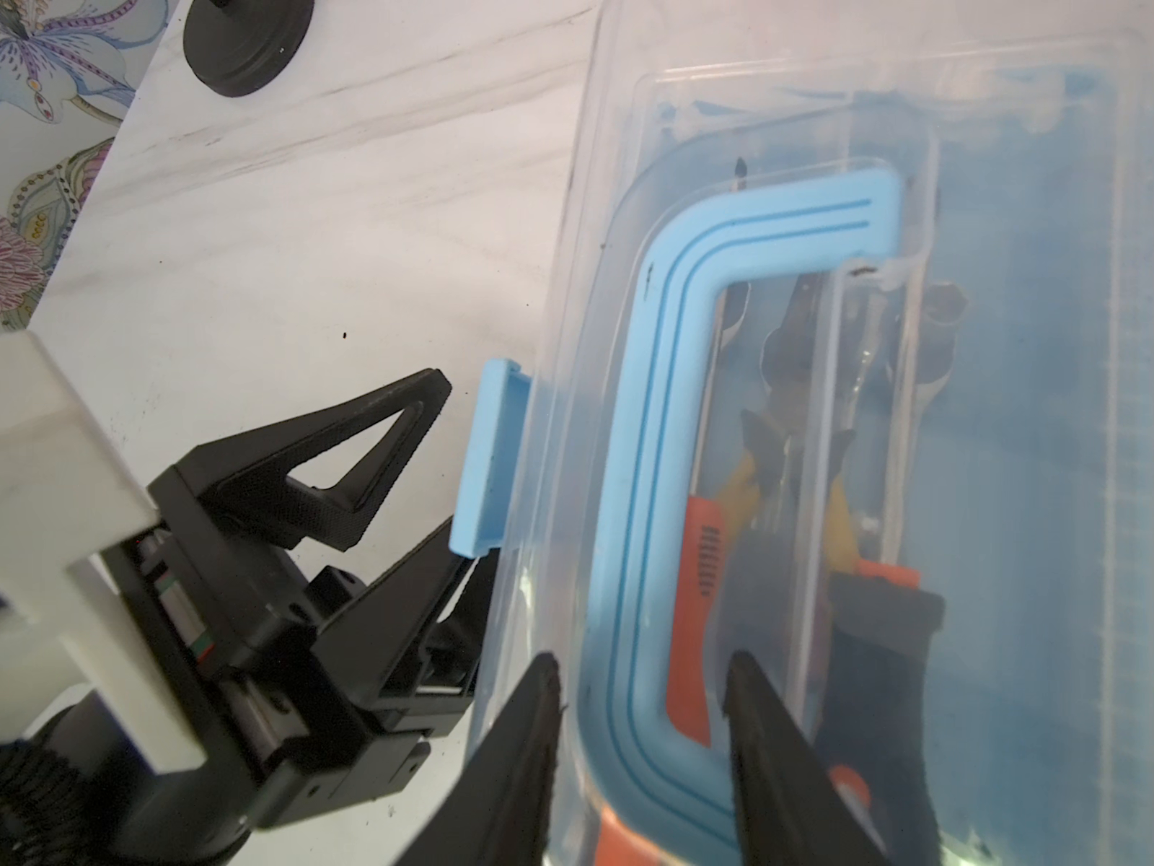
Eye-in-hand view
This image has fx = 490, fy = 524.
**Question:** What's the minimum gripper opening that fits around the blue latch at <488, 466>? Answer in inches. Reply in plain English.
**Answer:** The physical width of the blue latch at <488, 466> comes out to 0.5 inches.

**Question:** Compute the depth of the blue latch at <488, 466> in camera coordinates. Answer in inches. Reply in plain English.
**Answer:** From the lens, the blue latch at <488, 466> is about 5.1 inches away.

